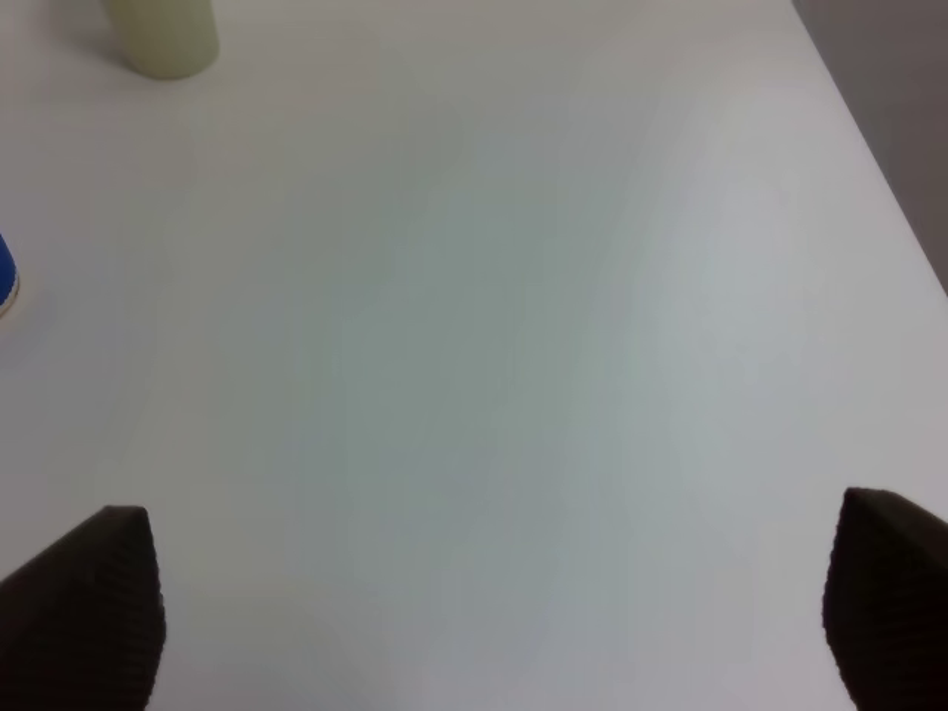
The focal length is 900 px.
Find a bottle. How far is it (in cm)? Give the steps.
Location: (166, 36)
Endpoints: (119, 39), (217, 39)
Apparent size = 217 - 119 = 98 px
True size ~ 5.2 cm
Distance = focal length * true size / apparent size = 900 * 5.2 / 98 = 47.8 cm
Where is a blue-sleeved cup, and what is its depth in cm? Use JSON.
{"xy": [8, 270], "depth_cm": 39.6}
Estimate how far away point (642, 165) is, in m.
0.487
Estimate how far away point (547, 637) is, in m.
0.324
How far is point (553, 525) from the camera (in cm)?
35.2
